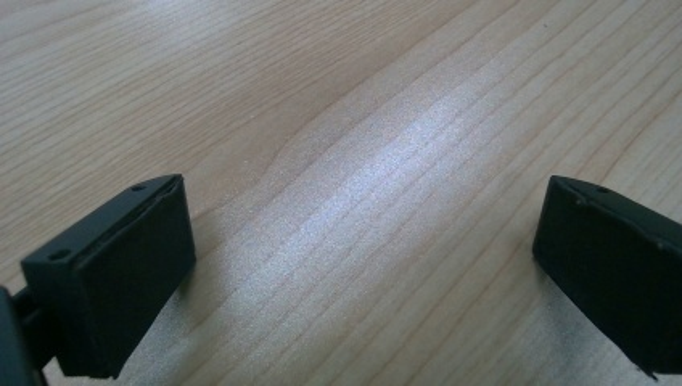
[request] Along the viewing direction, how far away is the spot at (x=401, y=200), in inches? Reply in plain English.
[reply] The spot at (x=401, y=200) lies at roughly 4.0 inches from the camera.
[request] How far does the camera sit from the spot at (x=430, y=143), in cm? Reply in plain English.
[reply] Measured from the camera, the spot at (x=430, y=143) is 11.0 centimetres away.
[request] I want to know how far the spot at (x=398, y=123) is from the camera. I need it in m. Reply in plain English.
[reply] From the lens, the spot at (x=398, y=123) is about 0.113 metres away.
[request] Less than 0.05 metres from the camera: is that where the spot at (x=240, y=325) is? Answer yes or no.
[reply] No
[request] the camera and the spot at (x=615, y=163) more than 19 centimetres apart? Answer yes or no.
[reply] No
